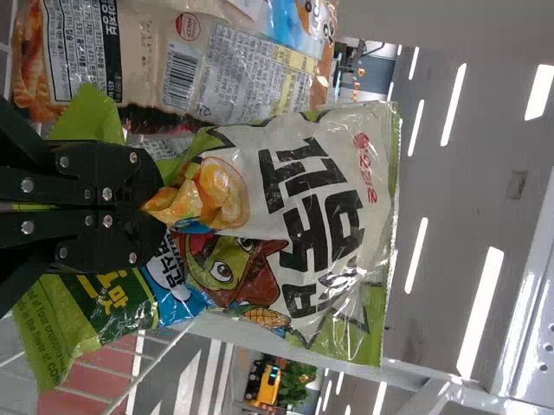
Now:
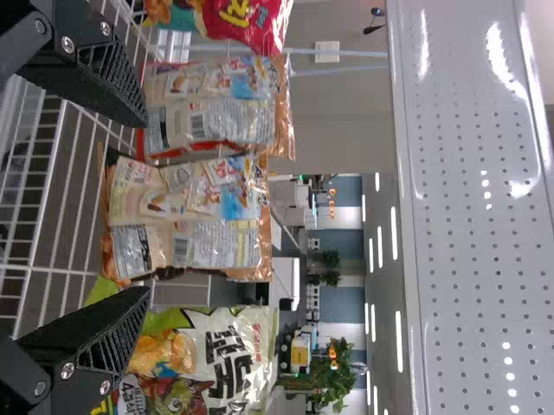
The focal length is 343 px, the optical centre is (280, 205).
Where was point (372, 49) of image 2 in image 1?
out of view
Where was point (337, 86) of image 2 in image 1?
out of view
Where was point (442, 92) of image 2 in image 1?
out of view
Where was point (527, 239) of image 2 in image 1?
out of view
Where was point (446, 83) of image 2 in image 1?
out of view
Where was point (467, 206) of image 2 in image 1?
out of view
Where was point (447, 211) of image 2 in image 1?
out of view
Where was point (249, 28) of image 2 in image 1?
out of view
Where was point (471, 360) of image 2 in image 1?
out of view
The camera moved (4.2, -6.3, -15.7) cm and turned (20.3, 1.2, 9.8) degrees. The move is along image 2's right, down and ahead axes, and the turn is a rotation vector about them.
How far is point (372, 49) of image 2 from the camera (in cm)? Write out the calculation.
Same point in image 1: out of view, so can't triangulate
Depth by eye ≈ 165.4 cm
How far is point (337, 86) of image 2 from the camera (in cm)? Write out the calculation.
Same point in image 1: out of view, so can't triangulate
Depth by eye ≈ 162.2 cm
